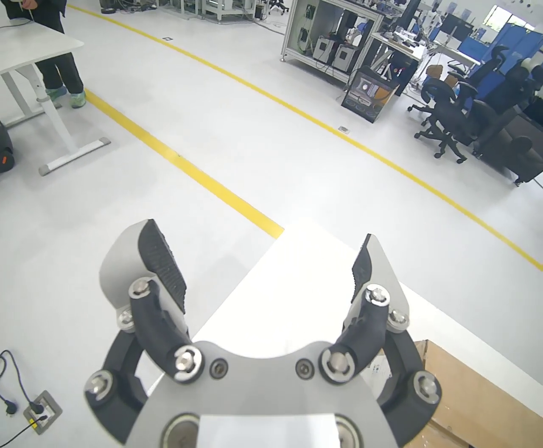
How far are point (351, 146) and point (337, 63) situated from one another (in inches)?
57.25

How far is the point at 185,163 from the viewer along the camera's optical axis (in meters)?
1.466

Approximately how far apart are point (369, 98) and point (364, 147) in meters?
0.727

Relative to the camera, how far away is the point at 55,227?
3.413 ft

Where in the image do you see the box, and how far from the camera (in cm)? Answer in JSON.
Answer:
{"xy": [471, 390], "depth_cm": 28.9}

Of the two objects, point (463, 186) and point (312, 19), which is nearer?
point (463, 186)

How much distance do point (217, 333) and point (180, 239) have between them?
0.844 m

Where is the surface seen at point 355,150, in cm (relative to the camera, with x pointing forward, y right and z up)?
(198.5, 91.1, 75.0)

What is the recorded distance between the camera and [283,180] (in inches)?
61.76

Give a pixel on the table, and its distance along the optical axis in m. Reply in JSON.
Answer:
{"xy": [297, 275], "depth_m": 0.519}

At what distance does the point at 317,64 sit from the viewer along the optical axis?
2655 mm

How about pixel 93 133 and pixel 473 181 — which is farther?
pixel 473 181

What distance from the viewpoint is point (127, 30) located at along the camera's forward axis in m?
2.598

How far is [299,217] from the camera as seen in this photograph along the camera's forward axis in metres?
1.413

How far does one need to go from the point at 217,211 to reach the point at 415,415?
1301 millimetres

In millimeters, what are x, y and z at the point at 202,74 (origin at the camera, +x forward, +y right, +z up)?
(2223, -698, 1713)

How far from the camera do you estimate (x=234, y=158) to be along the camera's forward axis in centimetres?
159.5

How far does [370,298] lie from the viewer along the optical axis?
0.084 metres

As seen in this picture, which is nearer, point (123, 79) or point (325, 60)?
point (123, 79)
